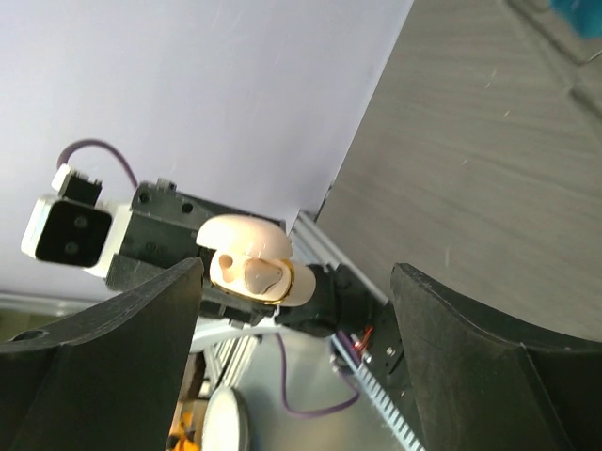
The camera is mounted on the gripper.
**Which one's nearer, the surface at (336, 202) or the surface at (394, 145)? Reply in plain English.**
That's the surface at (394, 145).

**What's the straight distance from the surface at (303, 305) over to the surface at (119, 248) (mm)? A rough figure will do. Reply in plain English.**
Estimated: 273 mm.

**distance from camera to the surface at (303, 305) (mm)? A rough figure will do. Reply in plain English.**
Roughly 475 mm from the viewpoint.

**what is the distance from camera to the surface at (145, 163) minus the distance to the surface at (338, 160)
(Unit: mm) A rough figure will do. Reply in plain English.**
Approximately -145 mm.

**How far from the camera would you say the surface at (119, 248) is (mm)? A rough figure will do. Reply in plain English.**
The surface at (119, 248) sits about 249 mm away.

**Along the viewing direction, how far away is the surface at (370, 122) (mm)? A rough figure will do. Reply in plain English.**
Roughly 666 mm from the viewpoint.

